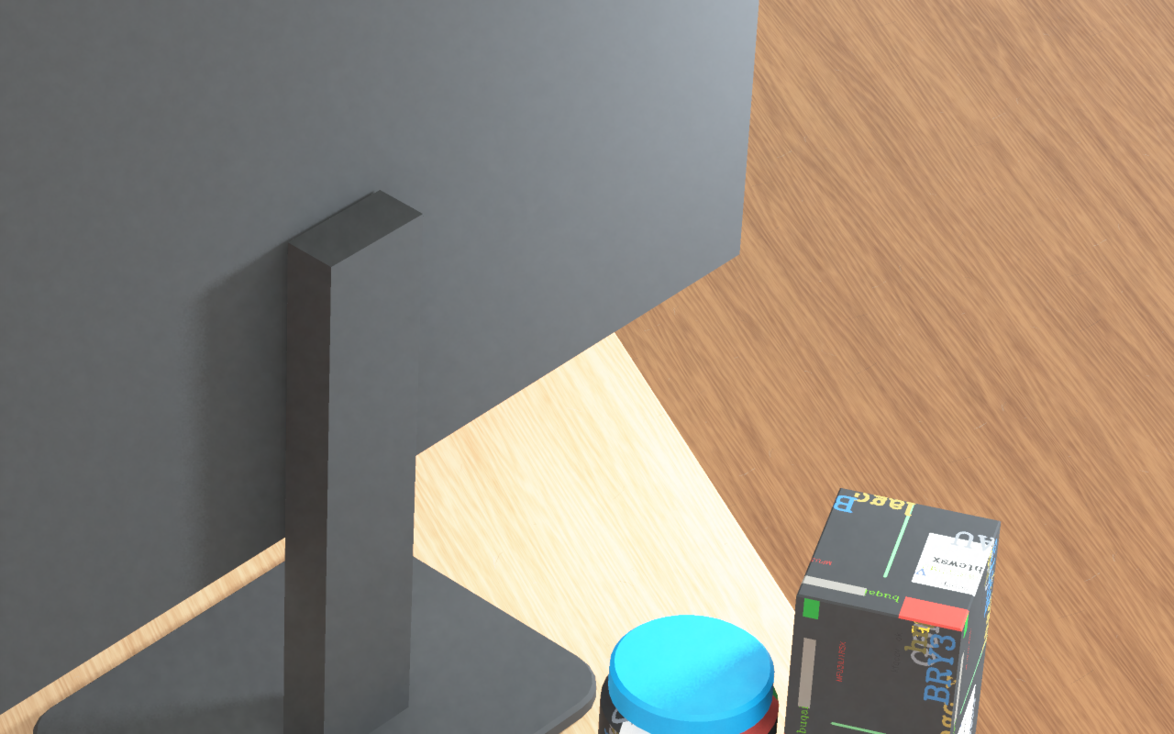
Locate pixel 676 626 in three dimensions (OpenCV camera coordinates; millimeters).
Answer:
(38, 109, 2035)

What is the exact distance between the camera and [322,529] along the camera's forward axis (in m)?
2.07

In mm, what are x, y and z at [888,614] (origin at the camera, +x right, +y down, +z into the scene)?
(121, 100, 1949)

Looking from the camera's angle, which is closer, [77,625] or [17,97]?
[17,97]

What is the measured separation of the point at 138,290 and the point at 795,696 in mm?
316

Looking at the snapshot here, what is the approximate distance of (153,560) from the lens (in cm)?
203.1

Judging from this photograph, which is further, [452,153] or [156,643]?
[156,643]

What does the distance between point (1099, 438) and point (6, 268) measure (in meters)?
2.06

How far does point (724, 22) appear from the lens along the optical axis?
7.181ft

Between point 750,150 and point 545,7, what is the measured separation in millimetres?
2074

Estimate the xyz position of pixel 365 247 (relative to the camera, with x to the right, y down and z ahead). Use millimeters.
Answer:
(-92, -50, 2003)

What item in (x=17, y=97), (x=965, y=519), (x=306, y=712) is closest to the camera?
(x=17, y=97)

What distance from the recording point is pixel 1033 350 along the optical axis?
392.5 centimetres

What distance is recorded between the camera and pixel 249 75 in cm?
193.7

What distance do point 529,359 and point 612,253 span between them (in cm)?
6.3

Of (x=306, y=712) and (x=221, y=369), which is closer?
(x=221, y=369)

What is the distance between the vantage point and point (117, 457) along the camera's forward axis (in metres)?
1.98

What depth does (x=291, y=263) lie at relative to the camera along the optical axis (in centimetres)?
200.8

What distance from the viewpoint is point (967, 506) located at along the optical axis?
375.5cm

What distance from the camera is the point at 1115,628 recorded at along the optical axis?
364.2 cm

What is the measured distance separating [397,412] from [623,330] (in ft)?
6.08

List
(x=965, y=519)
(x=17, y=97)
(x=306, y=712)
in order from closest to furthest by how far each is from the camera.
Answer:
(x=17, y=97), (x=965, y=519), (x=306, y=712)

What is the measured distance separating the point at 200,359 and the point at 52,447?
83 mm
